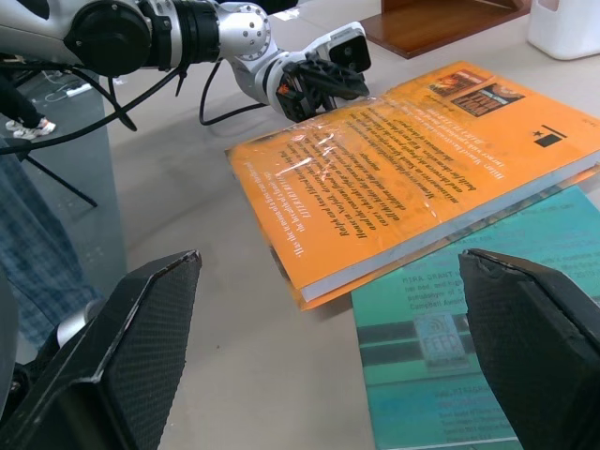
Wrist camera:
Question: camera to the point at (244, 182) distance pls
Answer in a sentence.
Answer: I'd say 28.3cm.

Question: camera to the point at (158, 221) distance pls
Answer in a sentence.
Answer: I'd say 36.3cm.

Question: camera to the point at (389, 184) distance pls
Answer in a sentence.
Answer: I'd say 25.0cm.

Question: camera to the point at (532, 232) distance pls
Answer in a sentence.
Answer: I'd say 22.8cm.

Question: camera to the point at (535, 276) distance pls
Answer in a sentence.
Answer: I'd say 7.2cm.

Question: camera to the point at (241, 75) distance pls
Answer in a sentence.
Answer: I'd say 40.8cm.

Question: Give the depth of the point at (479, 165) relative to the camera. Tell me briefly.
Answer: Somewhere near 24.6cm.

